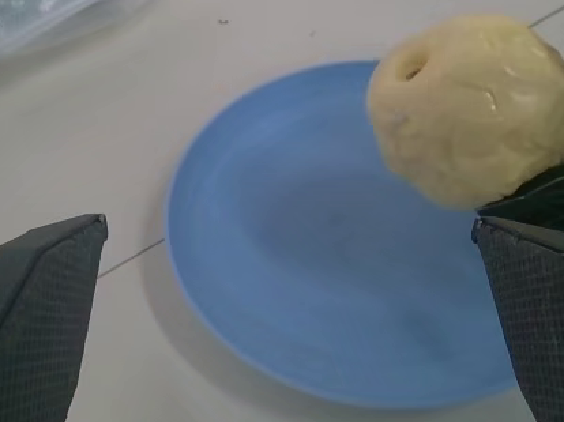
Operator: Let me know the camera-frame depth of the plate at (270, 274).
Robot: Roughly 24.6cm.
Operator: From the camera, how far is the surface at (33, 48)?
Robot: Roughly 39.2cm.
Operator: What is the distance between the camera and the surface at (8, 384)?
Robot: Roughly 6.3cm.
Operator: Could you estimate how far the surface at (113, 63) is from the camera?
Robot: Roughly 38.4cm.
